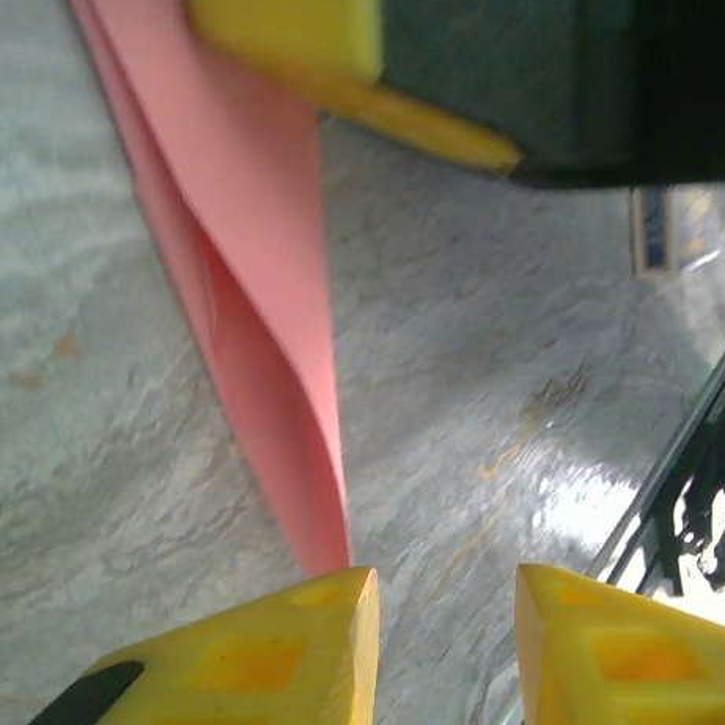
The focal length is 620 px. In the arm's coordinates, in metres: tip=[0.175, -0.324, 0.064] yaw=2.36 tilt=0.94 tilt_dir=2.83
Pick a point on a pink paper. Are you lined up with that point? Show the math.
Pink paper: pixel (224, 147)
Where the gripper would land if lowered straight down: (243, 526)
Offset right in the picture ≈ -0.005 m
Offset up in the picture ≈ 0.076 m
Picture right, in the arm's axes = (cos(yaw), sin(yaw)) = (cos(2.36), sin(2.36)) = (-0.710, 0.704)
Picture up, in the arm's axes = (-sin(yaw), cos(yaw)) = (-0.704, -0.710)
Move = offset right × picture right + offset up × picture up = -0.005 × (-0.710, 0.704) + 0.076 × (-0.704, -0.710) = (-0.050, -0.057) m
Goal = tip + move = (0.175, -0.324) + (-0.050, -0.057) = (0.125, -0.381) m
Length of the move = √((-0.050)² + (-0.057)²) = 0.076 m
Lined up (within 0.02 m)? 0.076 ≥ 0.02, so no
